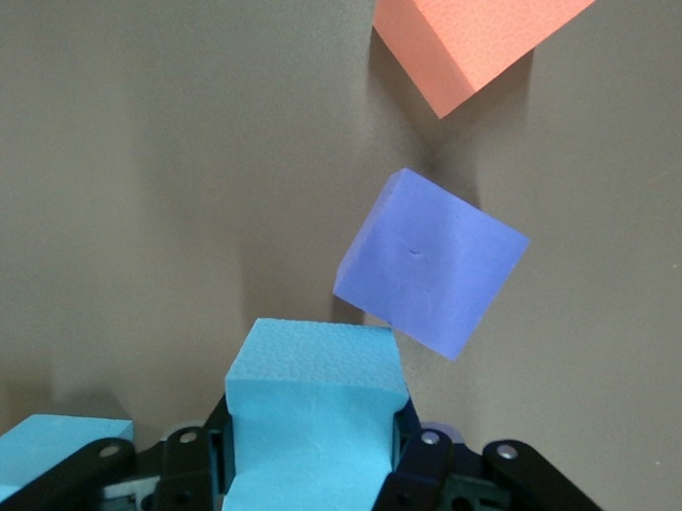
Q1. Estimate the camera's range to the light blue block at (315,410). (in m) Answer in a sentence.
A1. From the lens, the light blue block at (315,410) is about 0.132 m away.

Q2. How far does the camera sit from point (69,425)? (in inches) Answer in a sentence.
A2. From where the picture was taken, point (69,425) is about 9.4 in away.

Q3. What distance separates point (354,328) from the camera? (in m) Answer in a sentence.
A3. The distance between the lens and point (354,328) is 0.172 m.

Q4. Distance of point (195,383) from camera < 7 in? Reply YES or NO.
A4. NO.

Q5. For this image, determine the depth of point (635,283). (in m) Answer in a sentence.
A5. Measured from the camera, point (635,283) is 0.231 m away.

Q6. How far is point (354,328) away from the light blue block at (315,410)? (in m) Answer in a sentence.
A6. A string stretched from point (354,328) to the light blue block at (315,410) would measure 0.047 m.

